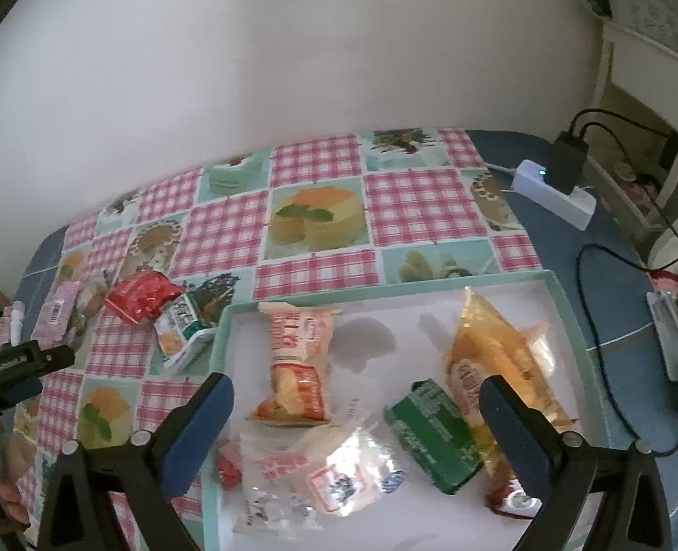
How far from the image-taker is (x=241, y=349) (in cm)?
23.8

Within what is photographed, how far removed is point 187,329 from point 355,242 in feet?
0.592

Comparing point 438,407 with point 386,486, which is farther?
point 438,407

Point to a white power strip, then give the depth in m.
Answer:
(552, 194), 0.274 m

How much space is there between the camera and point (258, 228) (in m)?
0.333

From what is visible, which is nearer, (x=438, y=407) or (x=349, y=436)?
(x=349, y=436)

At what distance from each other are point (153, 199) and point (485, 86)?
0.554 meters

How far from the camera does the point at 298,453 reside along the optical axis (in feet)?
0.443

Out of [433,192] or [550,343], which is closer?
[550,343]

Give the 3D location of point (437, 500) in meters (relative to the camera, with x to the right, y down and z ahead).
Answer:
(0.065, 0.151, 0.148)

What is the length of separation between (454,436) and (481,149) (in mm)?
384

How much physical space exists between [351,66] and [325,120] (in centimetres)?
9.4

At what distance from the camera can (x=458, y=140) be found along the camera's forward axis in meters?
0.376

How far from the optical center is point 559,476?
45mm

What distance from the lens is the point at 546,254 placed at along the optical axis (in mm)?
254

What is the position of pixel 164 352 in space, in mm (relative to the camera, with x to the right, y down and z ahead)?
(-158, 67, 226)

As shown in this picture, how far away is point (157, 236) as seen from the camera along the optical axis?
1.192 feet

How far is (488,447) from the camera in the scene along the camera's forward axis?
0.461 ft
